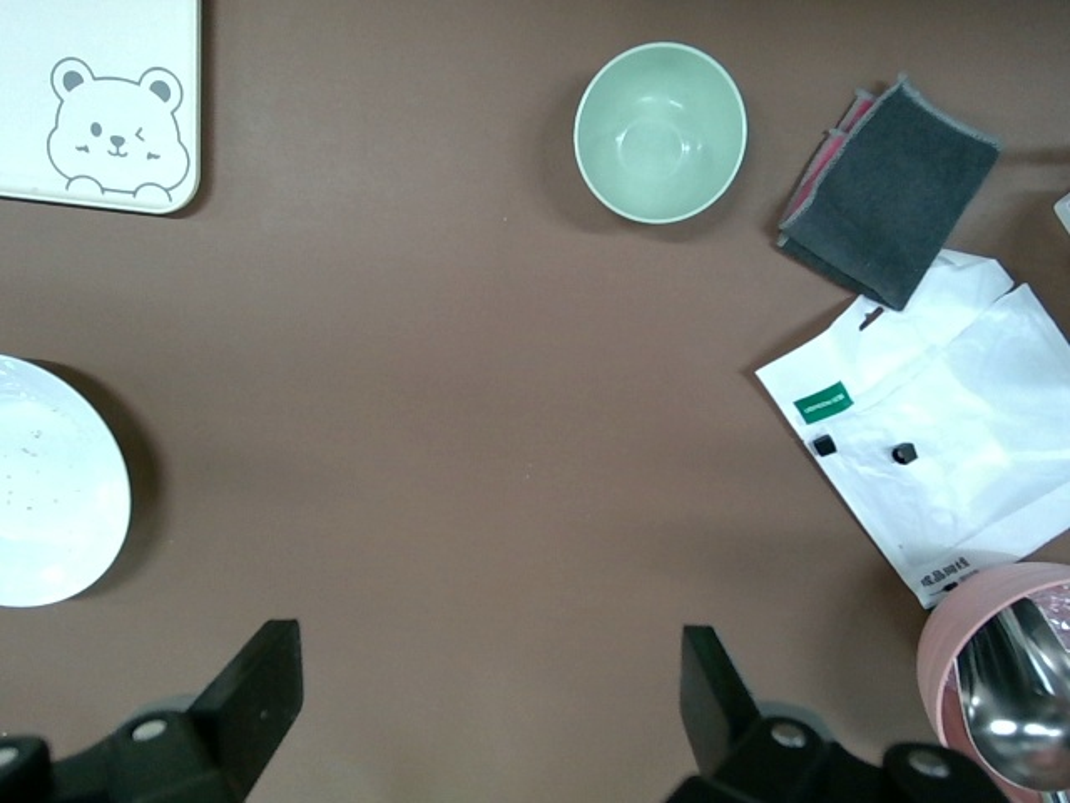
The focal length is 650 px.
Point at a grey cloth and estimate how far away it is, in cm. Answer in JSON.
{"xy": [893, 188], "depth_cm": 48.9}
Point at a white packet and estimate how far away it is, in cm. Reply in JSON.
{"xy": [935, 435], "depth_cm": 53.5}
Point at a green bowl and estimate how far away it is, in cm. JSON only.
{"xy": [659, 134], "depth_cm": 49.3}
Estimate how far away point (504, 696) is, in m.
0.603
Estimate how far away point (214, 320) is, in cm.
54.5
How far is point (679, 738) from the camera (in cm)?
60.4
